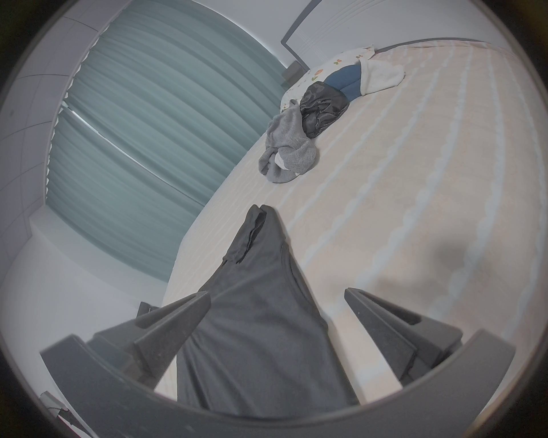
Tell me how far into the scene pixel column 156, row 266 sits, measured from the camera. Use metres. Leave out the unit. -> 1.846
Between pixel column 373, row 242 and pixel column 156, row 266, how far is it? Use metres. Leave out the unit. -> 2.649
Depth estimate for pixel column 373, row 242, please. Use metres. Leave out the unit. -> 0.145
